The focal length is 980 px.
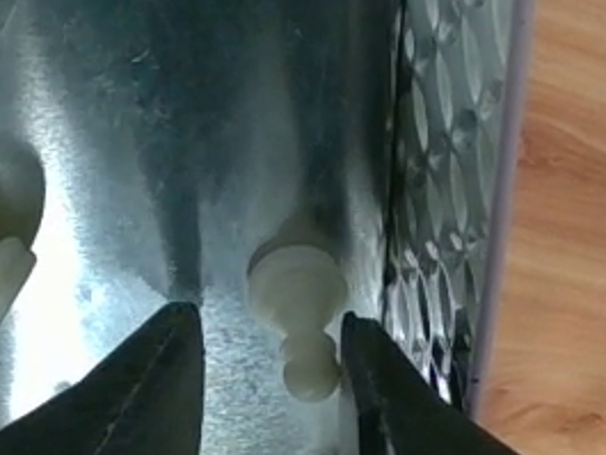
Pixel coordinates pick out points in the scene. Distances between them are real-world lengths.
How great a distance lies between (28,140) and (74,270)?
24mm

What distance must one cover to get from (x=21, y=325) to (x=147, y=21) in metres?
0.057

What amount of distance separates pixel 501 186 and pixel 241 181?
60mm

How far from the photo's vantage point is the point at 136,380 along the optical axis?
4.32 inches

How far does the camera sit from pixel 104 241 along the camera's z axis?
149 millimetres

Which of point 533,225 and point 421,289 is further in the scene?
point 533,225

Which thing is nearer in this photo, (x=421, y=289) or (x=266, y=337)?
(x=421, y=289)

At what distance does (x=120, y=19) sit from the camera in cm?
12.7

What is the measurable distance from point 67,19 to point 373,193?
0.169 feet

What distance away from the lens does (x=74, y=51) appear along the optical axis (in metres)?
0.129

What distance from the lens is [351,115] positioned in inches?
5.49

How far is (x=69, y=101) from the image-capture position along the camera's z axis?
133mm

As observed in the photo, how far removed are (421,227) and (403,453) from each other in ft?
0.147

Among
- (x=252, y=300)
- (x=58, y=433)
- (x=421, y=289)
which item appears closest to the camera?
(x=58, y=433)

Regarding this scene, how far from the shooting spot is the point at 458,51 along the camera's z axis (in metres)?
0.099

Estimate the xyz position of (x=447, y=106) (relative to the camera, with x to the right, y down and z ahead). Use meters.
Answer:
(0.016, -0.013, 0.108)

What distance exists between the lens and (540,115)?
14.9 centimetres

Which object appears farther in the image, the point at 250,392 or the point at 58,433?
the point at 250,392

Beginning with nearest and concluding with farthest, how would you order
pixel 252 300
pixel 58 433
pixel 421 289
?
pixel 58 433
pixel 421 289
pixel 252 300

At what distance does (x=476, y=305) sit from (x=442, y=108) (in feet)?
0.074

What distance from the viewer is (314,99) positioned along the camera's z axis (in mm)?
137

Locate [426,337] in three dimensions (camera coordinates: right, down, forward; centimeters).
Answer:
(1.6, 1.5, 13.1)

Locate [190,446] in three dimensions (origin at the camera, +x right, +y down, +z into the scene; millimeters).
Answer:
(-15, 30, 136)
